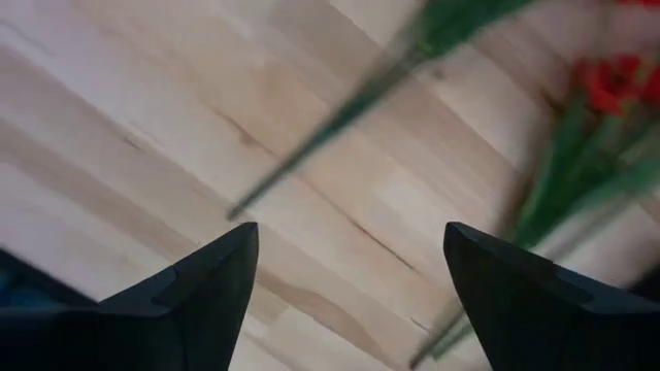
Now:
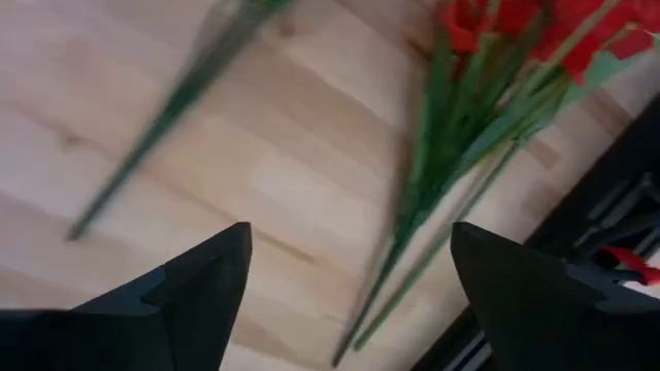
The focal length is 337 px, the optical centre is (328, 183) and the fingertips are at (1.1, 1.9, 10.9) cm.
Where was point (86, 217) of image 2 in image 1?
[242, 203]
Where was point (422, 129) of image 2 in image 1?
[544, 172]
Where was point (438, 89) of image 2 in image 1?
[565, 138]
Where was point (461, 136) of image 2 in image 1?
[580, 184]
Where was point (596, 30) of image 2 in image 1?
out of view
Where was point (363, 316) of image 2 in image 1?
[448, 330]
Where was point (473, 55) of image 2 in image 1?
[609, 115]
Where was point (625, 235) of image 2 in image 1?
out of view
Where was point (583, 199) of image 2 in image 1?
out of view
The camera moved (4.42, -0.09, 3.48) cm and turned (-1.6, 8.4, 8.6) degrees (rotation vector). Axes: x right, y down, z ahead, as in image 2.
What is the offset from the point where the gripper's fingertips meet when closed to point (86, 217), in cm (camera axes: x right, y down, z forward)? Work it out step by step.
In image 1: (242, 203)
Lens distortion: small
Without the rotation = (242, 203) rotated by (1.6, -8.4, -8.6) degrees = (191, 211)
Shift in x = 191 − 86 = 105 px
Pixels from centre = 191 − 328 = -137 px
Depth = (focal length × move right − pixels from centre × move ahead) ÷ shift = (337 × 4.42 − (-137) × 3.48) ÷ 105 = (1489.54 − (-476.76)) ÷ 105 = 1966.3 ÷ 105 = 18.7 cm
Right of the camera ≈ -13.6 cm
Down from the camera ≈ 2.0 cm
From the fingertips = (right, down, depth) − fingertips = (-13.6, 2.0, 18.7) − (1.1, 1.9, 10.9) = (-14.7, 0.1, 7.8) cm
Would closing now pinch that exact spot? no
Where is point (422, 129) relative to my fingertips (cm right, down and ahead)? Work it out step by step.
In image 1: (544, 172)
Lens distortion: small
Without the rotation = (544, 172) rotated by (1.6, -8.4, -8.6) degrees = (476, 137)
Shift in x = 476 − 422 = 54 px
Pixels from centre = 476 − 328 = 148 px
Depth = (focal length × move right − pixels from centre × move ahead) ÷ shift = (337 × 4.42 − 148 × 3.48) ÷ 54 = (1489.54 − 515.04) ÷ 54 = 974.5 ÷ 54 = 18.0 cm
Right of the camera = (x − centre x) × depth ÷ focal length = (422 − 328) × 18.0 ÷ 337 = 5.0 cm
Down from the camera = (y − centre y) × depth ÷ focal length = (129 − 183) × 18.0 ÷ 337 = -2.9 cm
From the fingertips = (right, down, depth) − fingertips = (5.0, -2.9, 18.0) − (1.1, 1.9, 10.9) = (3.9, -4.8, 7.1) cm
Would closing now pinch that exact spot? no
